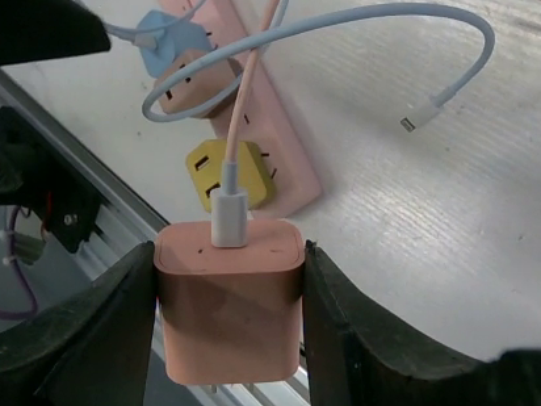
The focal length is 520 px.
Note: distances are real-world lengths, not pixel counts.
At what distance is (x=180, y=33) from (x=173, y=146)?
0.365 feet

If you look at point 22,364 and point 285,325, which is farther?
point 285,325

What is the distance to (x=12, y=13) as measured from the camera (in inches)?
7.36

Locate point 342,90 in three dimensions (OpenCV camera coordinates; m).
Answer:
(0.045, -0.072, 0.328)

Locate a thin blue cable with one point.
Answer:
(395, 11)

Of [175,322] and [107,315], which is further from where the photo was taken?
[175,322]

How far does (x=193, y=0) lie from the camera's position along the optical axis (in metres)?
0.36

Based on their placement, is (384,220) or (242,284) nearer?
(242,284)

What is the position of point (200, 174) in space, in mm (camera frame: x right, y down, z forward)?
(-42, -17, 303)

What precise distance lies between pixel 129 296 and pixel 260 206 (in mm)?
221

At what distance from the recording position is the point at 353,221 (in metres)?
0.33

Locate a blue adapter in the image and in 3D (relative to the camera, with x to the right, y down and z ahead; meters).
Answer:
(168, 33), at (-0.065, -0.107, 0.321)

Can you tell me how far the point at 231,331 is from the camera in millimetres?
146

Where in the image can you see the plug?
(227,319)

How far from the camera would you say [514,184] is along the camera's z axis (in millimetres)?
273

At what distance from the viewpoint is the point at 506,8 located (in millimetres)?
271

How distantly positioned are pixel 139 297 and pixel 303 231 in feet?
0.78

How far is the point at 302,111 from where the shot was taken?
345mm

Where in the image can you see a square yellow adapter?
(255,181)

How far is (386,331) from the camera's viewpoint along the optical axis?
0.279 feet

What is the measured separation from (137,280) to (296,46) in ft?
0.87
